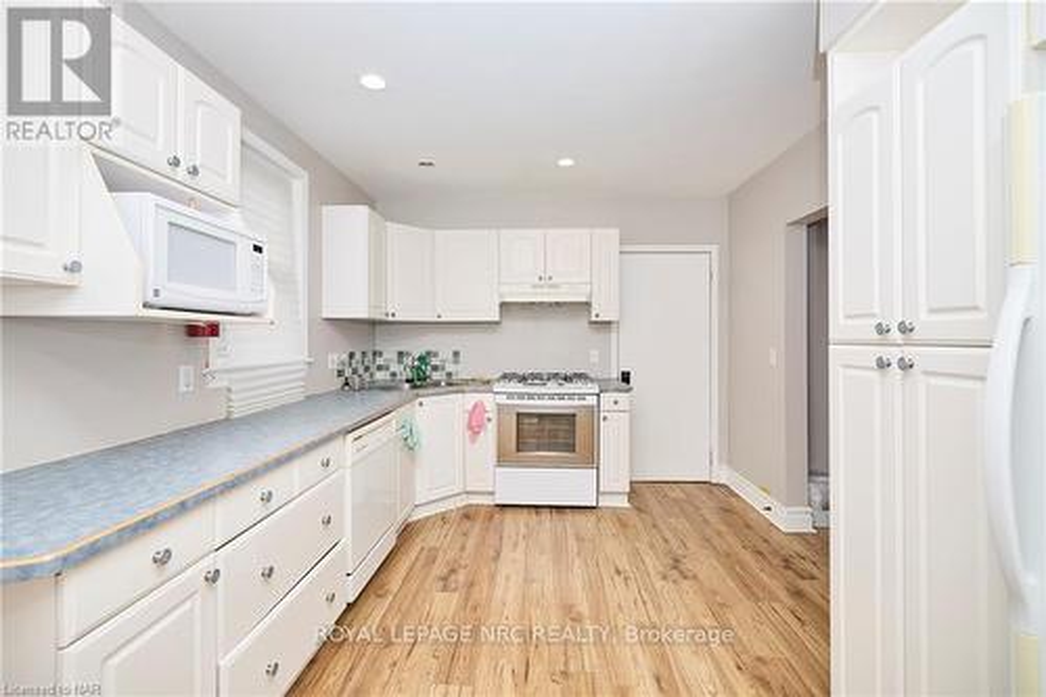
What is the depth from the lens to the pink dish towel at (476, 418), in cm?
357.0
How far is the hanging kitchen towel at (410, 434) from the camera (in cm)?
313.6
